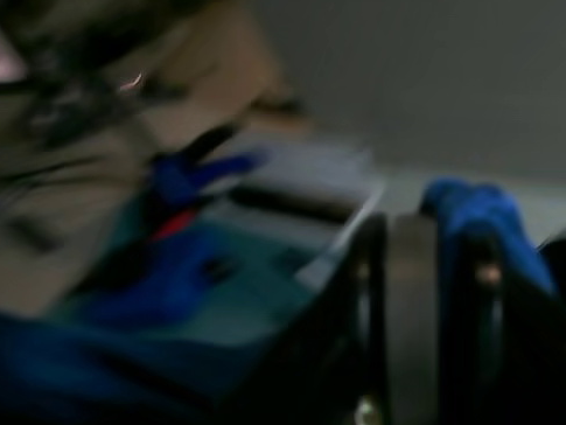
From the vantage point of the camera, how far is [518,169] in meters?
0.548

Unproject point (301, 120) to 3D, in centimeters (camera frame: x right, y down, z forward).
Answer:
(2.6, -10.2, 74.8)

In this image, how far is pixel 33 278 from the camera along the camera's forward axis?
79.1 cm

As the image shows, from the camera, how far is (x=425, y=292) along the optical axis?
91 mm

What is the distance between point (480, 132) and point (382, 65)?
102 millimetres

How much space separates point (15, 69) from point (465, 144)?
0.456 metres

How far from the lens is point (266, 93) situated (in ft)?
2.772

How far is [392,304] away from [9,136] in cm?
102.9

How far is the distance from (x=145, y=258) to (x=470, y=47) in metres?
0.371

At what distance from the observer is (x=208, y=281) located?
0.639 m

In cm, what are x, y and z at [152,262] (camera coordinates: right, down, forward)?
(-12.0, 5.0, 66.4)

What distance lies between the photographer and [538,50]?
45.5 centimetres

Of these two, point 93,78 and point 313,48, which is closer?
point 313,48

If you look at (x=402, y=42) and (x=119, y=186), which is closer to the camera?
(x=402, y=42)

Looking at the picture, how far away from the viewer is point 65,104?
1.034 m

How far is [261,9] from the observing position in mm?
612

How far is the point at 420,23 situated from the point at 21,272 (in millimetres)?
540

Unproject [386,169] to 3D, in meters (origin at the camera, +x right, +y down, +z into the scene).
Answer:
(0.106, -0.043, 0.650)

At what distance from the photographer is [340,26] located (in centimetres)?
56.2

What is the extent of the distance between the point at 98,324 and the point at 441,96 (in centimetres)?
38.5
